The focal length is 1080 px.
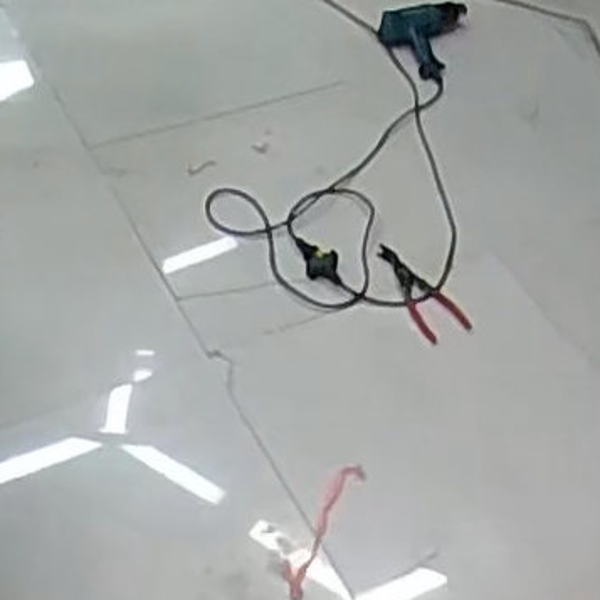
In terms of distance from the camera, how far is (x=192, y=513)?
5.308 ft

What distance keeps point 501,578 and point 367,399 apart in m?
0.350

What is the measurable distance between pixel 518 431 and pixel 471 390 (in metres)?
0.101

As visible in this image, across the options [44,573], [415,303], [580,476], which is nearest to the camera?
[44,573]

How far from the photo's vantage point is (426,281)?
1.952m

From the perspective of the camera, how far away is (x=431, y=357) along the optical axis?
185.1 centimetres

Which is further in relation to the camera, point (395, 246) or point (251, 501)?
point (395, 246)

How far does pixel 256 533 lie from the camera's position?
1.586 metres

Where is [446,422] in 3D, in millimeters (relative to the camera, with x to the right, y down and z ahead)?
(234, 195, 1760)

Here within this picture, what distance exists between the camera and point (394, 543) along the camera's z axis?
163.4 centimetres

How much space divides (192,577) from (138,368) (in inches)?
15.92

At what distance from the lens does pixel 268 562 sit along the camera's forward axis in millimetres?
1569

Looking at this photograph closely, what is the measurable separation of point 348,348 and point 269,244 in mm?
285

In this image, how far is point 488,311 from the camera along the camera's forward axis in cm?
189.0

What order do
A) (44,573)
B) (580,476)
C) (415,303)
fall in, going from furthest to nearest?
(415,303) > (580,476) > (44,573)

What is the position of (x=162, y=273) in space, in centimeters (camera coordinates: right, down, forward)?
(-25.3, -4.9, 197.4)

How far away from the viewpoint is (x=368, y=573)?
160.5 centimetres

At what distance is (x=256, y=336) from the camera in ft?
6.049

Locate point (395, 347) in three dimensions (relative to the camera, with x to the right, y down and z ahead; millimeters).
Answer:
(163, 79, 1856)

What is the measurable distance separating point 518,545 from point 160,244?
83.6cm

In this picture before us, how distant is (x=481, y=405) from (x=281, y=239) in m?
0.487

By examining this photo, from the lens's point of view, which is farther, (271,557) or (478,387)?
(478,387)
